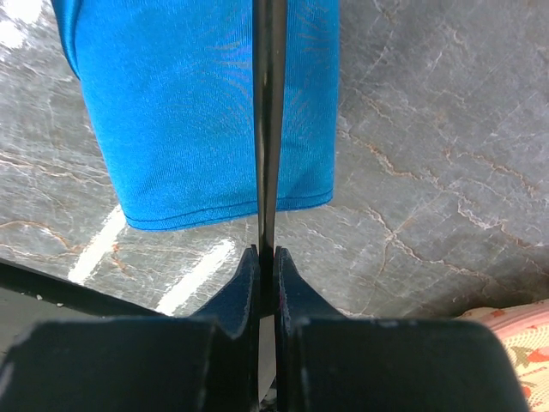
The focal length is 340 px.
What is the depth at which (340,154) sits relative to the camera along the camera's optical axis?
159mm

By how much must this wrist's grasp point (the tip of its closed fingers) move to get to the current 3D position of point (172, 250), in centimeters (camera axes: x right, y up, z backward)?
(-5.3, -0.3, -3.6)

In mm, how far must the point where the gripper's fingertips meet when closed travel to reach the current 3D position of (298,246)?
50

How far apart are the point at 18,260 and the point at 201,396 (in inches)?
7.63

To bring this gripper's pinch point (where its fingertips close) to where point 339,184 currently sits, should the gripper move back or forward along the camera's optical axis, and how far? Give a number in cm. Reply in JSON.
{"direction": "forward", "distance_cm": 2.2}

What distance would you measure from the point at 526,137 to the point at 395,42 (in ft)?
0.301

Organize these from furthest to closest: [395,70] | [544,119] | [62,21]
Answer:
[544,119]
[395,70]
[62,21]

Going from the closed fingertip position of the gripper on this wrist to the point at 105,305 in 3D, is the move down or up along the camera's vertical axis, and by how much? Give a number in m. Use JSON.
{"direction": "down", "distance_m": 0.042}

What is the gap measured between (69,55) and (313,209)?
12.3 centimetres

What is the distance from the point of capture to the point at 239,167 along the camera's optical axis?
0.135m

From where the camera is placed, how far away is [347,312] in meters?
0.247

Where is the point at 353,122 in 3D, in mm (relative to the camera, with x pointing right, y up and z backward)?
(36, 38, -149)

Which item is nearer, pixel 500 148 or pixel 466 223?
pixel 500 148

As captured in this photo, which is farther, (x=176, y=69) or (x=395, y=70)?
(x=395, y=70)

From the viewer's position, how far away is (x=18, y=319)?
0.672 feet

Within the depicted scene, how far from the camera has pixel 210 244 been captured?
186 mm

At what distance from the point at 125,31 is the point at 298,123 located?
64 mm

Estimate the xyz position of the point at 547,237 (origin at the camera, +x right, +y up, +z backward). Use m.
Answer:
(0.182, -0.020, -0.220)

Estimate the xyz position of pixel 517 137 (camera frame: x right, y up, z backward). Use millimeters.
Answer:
(122, 34, -165)

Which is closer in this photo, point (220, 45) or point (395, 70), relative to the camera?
point (220, 45)

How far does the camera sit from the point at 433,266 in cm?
22.5

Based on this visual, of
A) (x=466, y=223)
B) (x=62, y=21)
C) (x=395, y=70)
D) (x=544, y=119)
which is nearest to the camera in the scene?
(x=62, y=21)

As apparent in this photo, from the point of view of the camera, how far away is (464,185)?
0.181m

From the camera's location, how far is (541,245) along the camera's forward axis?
0.225m

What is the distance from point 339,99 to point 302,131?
2.6 centimetres

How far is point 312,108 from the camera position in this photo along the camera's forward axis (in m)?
0.126
